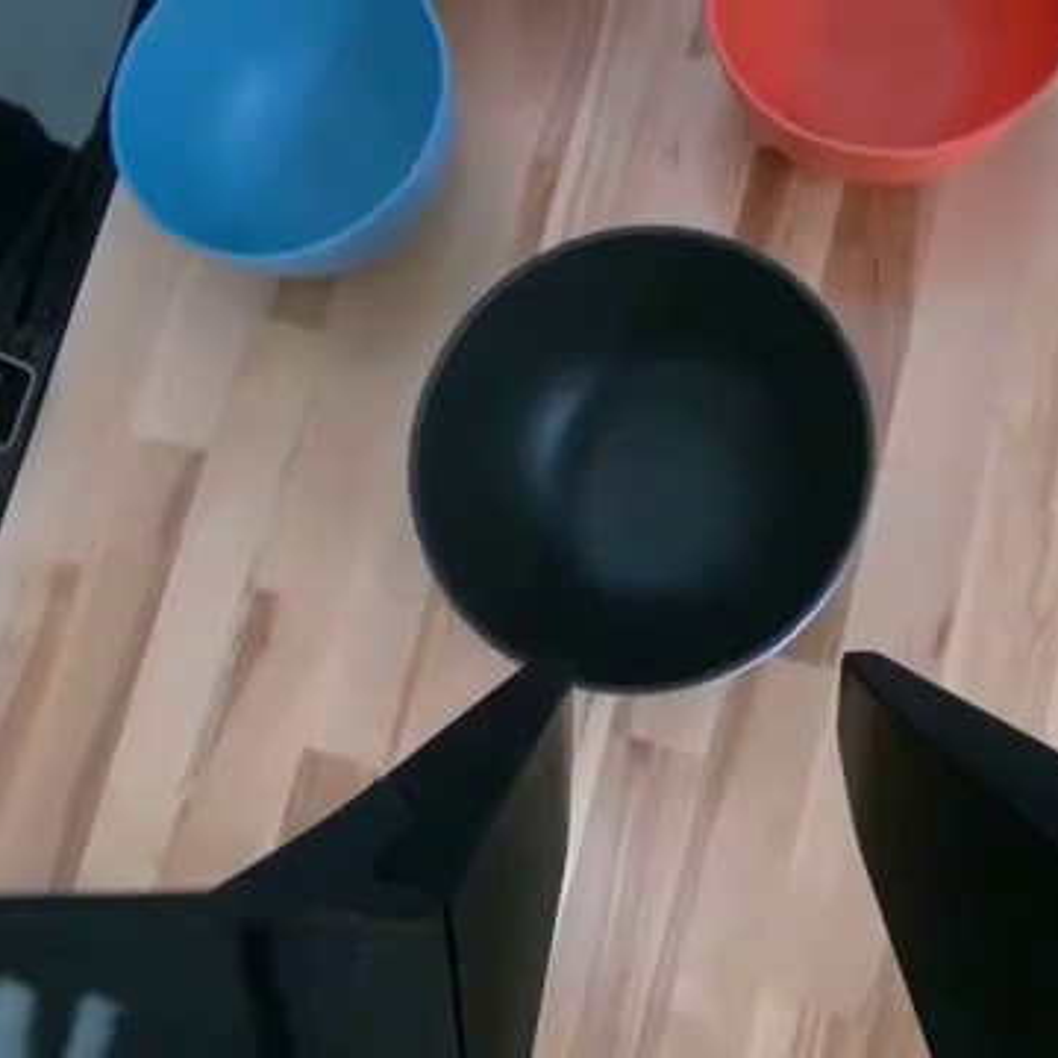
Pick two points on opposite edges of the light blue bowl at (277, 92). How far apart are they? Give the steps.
Physical span ≈ 15.1 cm
Opposite edges: (113, 138), (454, 138)
Span in the image = 454 - 113 = 341 px
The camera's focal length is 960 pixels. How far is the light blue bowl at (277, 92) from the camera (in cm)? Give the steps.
Depth = focal length × physical span / span in the image = 960 × 15.1 / 341 = 42.5 cm
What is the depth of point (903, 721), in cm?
8.6
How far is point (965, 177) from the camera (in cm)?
43.8
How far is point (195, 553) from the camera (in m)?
0.453
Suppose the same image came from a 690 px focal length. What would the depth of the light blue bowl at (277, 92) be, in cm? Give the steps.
Depth = focal length × physical span / span in the image = 690 × 15.1 / 341 = 30.6 cm
